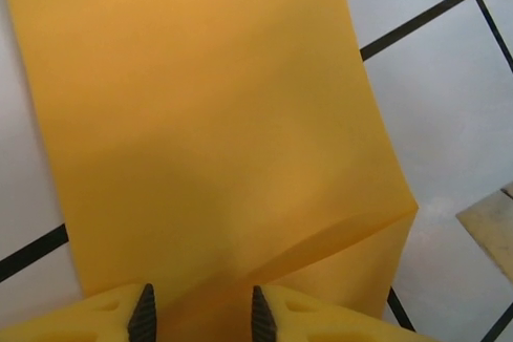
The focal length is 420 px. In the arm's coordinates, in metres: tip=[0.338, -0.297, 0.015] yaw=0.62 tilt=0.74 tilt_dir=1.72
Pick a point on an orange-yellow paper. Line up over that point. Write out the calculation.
Orange-yellow paper: pixel (221, 154)
Going straight down, the gripper lands at: (193, 299)
Error right in the picture ≈ 0.007 m
Error up in the picture ≈ 0.036 m
Picture right, in the arm's axes = (cos(yaw), sin(yaw)) = (cos(0.62), sin(0.62)) = (0.814, 0.581)
Picture up, in the arm's axes = (-sin(yaw), cos(yaw)) = (-0.581, 0.814)
Move = error right × picture right + error up × picture up = 0.007 × (0.814, 0.581) + 0.036 × (-0.581, 0.814) = (-0.015, 0.033) m
New position = tip + move = (0.338, -0.297) + (-0.015, 0.033) = (0.323, -0.264) m
Distance to move = √((-0.015)² + 0.033²) = 0.036 m
Lined up to begin with (within 0.02 m)? 0.036 ≥ 0.02, so no
